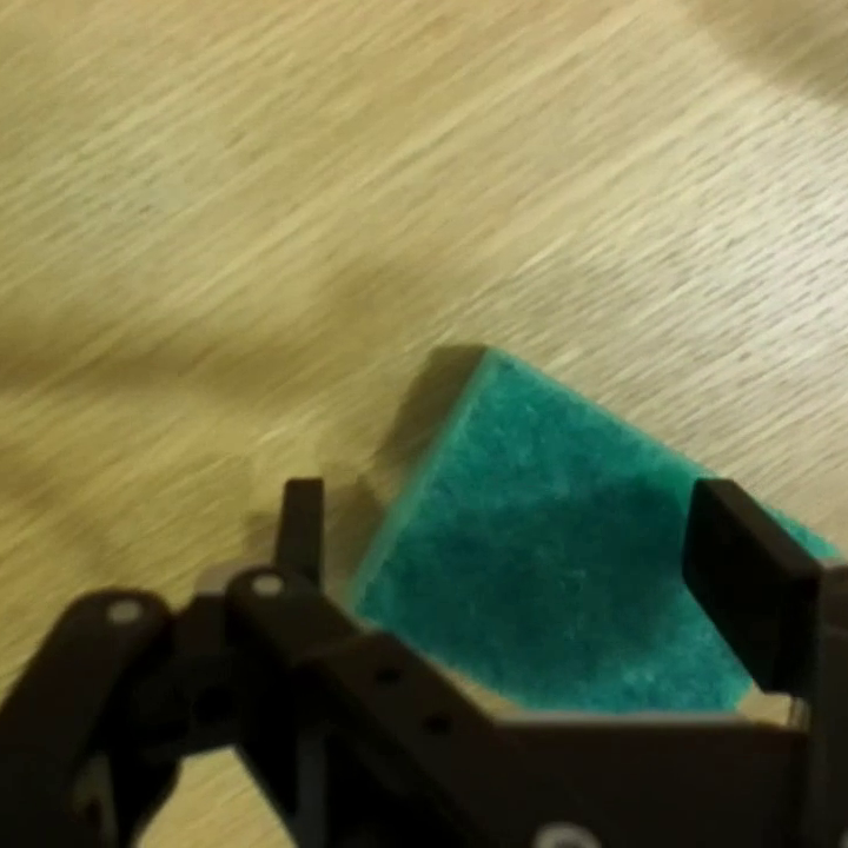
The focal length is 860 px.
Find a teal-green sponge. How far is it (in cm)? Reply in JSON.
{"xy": [518, 575], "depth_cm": 17.6}
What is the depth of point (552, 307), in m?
0.18
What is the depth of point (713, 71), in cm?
17.6
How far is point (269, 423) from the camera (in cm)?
18.6
